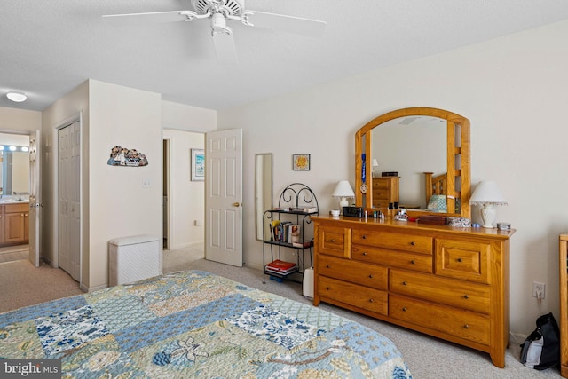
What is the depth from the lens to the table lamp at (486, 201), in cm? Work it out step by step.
Edges: (473, 190), (495, 226)
Real size parallel to the image plane ≈ 32.8 cm
Apparent size = √((495 - 473)² + (226 - 190)²) = 42 px
Focal length ≈ 300 px
Distance = focal length · real size / apparent size = 300 · 32.8 / 42 = 234.3 cm
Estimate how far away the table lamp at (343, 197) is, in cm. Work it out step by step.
Edges: (336, 183), (348, 205)
Real size parallel to the image plane ≈ 26.2 cm
Apparent size = √((348 - 336)² + (205 - 183)²) = 25 px
Distance = focal length · real size / apparent size = 300 · 26.2 / 25 = 314.4 cm
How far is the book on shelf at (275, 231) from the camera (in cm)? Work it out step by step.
Edges: (275, 219), (274, 240)
Real size parallel to the image plane ≈ 26.9 cm
Apparent size = √((275 - 274)² + (240 - 219)²) = 21 px
Distance = focal length · real size / apparent size = 300 · 26.9 / 21 = 384.3 cm
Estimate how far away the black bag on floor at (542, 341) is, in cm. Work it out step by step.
Edges: (541, 315), (541, 370)
Real size parallel to the image plane ≈ 37.4 cm
Apparent size = 370 - 315 = 55 px
Distance = focal length · real size / apparent size = 300 · 37.4 / 55 = 204.0 cm
